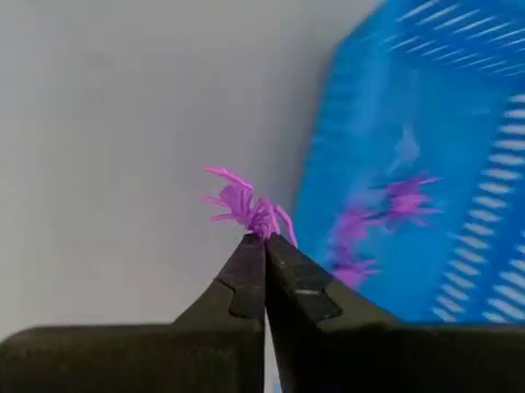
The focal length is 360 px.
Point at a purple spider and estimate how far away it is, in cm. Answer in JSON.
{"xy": [406, 197], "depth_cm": 17.4}
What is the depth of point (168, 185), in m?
0.159
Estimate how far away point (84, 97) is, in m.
0.143
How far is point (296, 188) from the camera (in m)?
0.169
